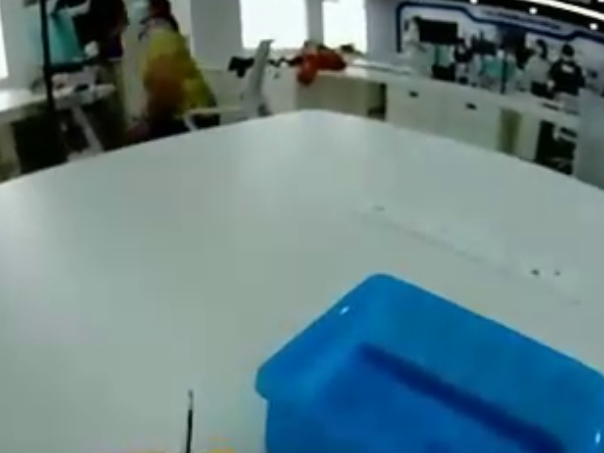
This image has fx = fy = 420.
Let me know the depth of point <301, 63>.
300.2 cm
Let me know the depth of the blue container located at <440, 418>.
21.2 cm
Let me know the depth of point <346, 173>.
61.5 cm
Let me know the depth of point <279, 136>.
81.8 cm
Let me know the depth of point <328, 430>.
15.1 cm
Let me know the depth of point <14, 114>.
154.1 cm
